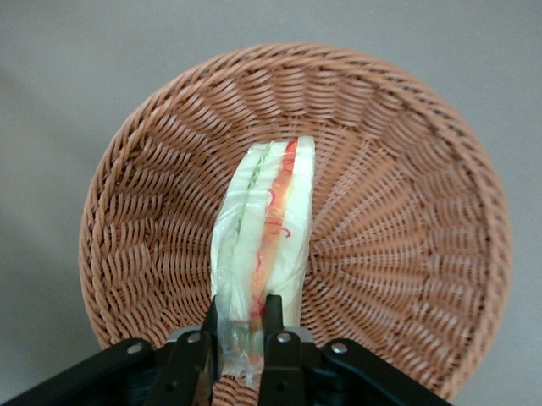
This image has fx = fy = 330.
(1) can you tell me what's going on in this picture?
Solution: a black gripper is at one end of a wrapped sandwich, with a round woven basket behind it on a plain grey surface.
(2) Compared with point (287, 48), is the sandwich at pixel (267, 229) farther from the camera? Yes or no?
Solution: no
(3) If I drew a straight line from point (333, 193) to point (452, 94), how long would it be (metres)? Tell me briefly.
Solution: Straight-line distance, point (333, 193) to point (452, 94): 0.122 m.
(4) I need the actual distance from point (446, 386) to the sandwich at pixel (267, 229), not the on-screen one. Use metres. Tell me briefly.
Solution: Straight-line distance, point (446, 386) to the sandwich at pixel (267, 229): 0.179 m.
(5) How far into the scene is point (310, 290), counting from the camera (metres)? Tell me briefly.
Solution: Along the camera's viewing axis, point (310, 290) is 0.266 m out.
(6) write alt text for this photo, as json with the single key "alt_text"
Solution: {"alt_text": "a black gripper and a plastic-wrapped sandwich over a round wicker basket on a grey surface"}
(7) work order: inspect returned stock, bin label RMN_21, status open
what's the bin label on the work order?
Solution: RMN_21
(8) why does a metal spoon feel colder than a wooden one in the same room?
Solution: metal conducts heat away from your hand faster than wood does.
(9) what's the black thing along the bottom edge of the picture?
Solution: a robot gripper
